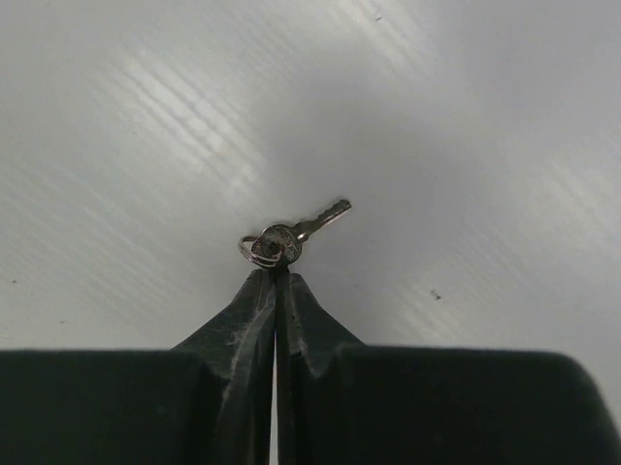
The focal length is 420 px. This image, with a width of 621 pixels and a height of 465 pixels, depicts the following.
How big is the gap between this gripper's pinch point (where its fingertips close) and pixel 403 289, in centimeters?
4.6

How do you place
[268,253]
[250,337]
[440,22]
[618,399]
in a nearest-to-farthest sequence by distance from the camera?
[618,399]
[250,337]
[440,22]
[268,253]

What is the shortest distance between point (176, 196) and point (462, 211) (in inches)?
3.83

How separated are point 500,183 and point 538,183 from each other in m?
0.012

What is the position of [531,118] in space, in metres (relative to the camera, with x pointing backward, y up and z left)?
(-0.131, 0.035, -0.067)

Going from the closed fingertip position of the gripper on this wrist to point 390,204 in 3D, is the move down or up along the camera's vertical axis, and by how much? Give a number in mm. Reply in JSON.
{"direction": "up", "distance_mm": 27}

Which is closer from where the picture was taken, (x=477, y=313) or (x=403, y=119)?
(x=403, y=119)

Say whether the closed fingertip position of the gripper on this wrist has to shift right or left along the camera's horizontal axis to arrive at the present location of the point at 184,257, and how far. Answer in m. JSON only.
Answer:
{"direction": "left", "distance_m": 0.034}

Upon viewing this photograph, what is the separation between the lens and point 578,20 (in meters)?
0.121

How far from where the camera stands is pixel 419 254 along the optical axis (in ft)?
0.486

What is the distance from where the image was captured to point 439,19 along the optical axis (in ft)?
0.399

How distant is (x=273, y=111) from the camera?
0.132 meters

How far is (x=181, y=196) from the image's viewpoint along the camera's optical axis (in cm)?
14.3

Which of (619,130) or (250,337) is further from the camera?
(619,130)

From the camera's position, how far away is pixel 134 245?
0.492ft

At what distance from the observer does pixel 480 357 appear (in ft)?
0.114

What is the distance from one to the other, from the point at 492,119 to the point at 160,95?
104mm

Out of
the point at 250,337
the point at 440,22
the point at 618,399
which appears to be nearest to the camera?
the point at 618,399

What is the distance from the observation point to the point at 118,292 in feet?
0.516

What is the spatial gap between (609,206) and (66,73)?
18.1 centimetres

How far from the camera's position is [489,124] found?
13.2 centimetres

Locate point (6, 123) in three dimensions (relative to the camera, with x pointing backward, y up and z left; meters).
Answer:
(-0.135, 0.037, 0.104)

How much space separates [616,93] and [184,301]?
157 mm

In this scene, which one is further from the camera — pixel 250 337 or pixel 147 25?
pixel 147 25

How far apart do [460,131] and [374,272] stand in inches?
2.16

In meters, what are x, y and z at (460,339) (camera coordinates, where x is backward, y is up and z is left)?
(-0.160, -0.040, -0.056)

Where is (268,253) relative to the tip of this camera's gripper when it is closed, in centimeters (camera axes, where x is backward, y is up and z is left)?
(0.2, 1.0, 0.3)
